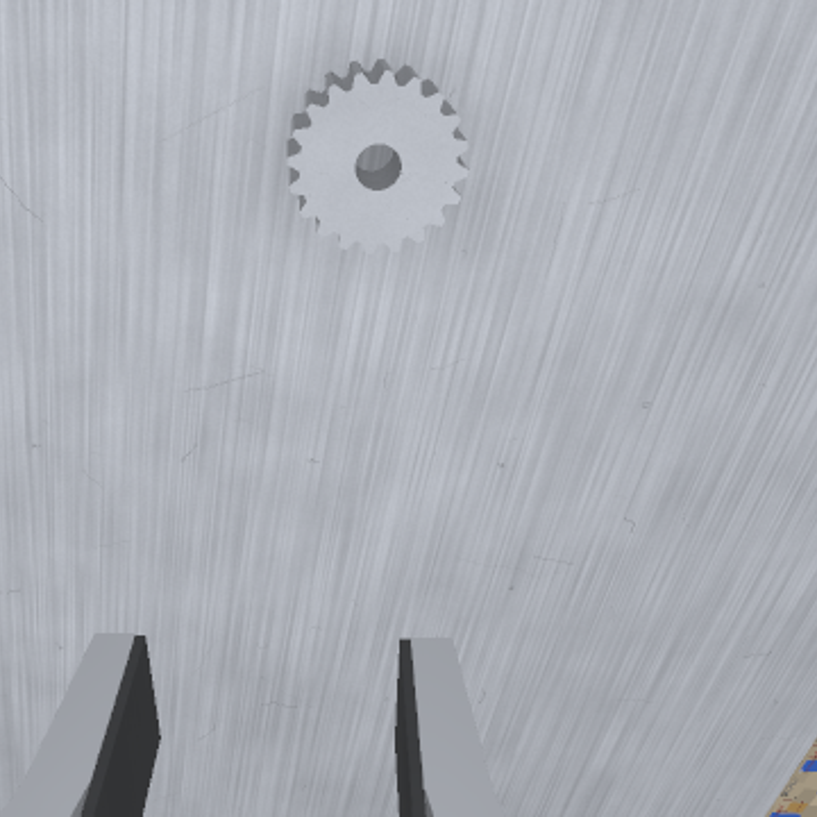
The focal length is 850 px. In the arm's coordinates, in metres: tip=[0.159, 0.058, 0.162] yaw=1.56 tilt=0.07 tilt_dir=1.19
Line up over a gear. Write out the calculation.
Gear: pixel (391, 187)
Going straight down, the gripper lands at: (280, 332)
Error right in the image ~ 0.026 m
Error up in the image ~ 0.042 m
Image right, in the arm's axes = (cos(yaw), sin(yaw)) = (cos(1.56), sin(1.56)) = (0.011, 1.000)
Image up, in the arm's axes = (-sin(yaw), cos(yaw)) = (-1.000, 0.011)
Move = error right * image right + error up * image up = 0.026 * (0.011, 1.000) + 0.042 * (-1.000, 0.011) = (-0.042, 0.026) m
Target = tip + move = (0.159, 0.058) + (-0.042, 0.026) = (0.117, 0.084) m
Length of the move = sqrt((-0.042)**2 + 0.026**2) = 0.049 m
Already lined up (within 0.02 m)? 0.049 >= 0.02, so no
